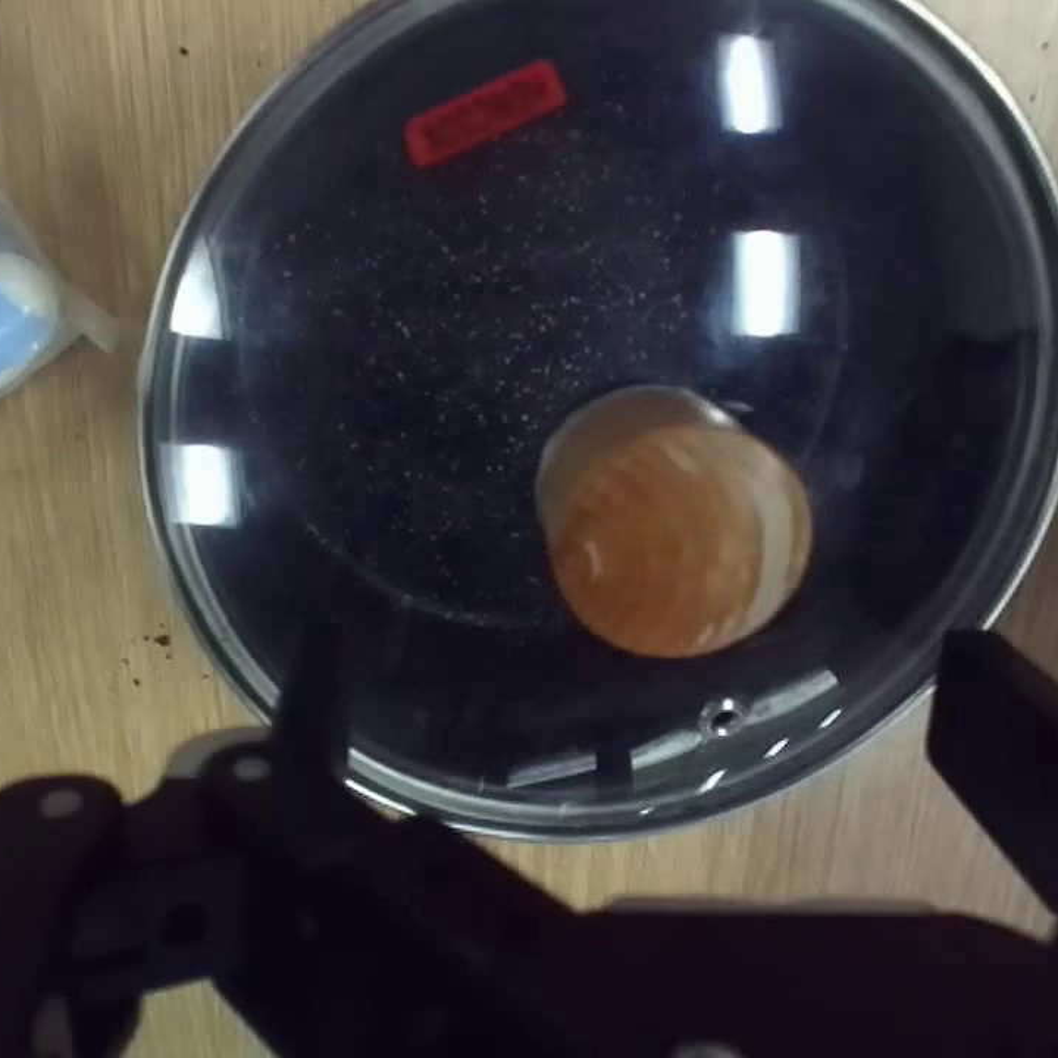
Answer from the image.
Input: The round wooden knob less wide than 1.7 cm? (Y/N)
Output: N.
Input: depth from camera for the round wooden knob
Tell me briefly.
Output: Looks like 14.0 cm.
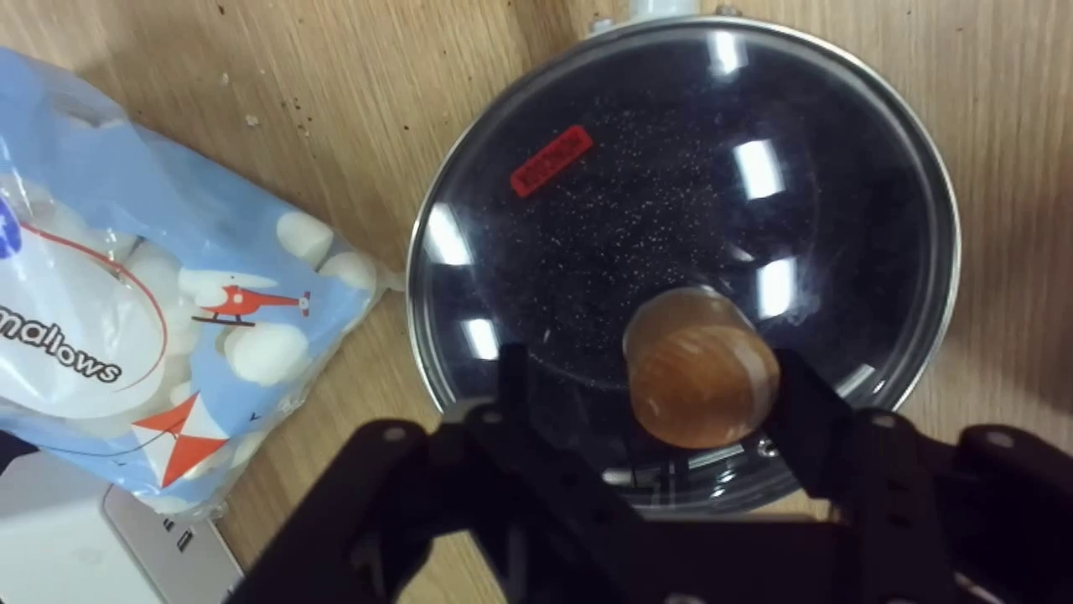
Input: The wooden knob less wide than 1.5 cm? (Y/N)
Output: N.
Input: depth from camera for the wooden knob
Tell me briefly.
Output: Looks like 14.0 cm.
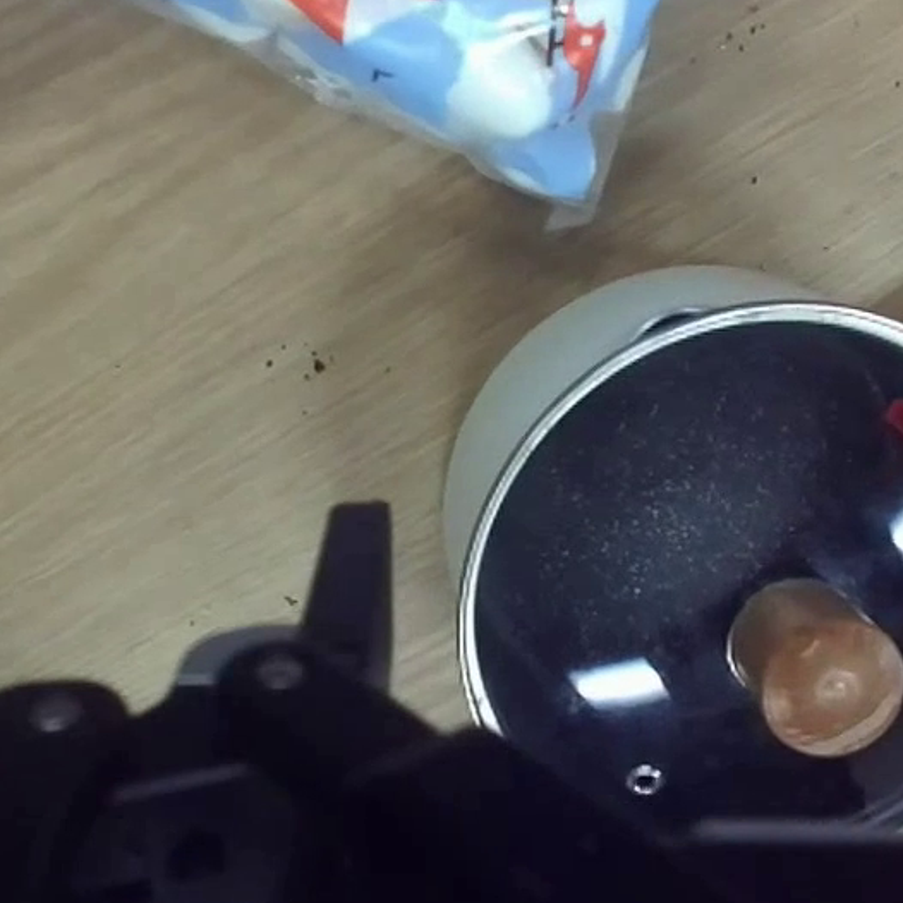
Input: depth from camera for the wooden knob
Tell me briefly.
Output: Looks like 29.1 cm.
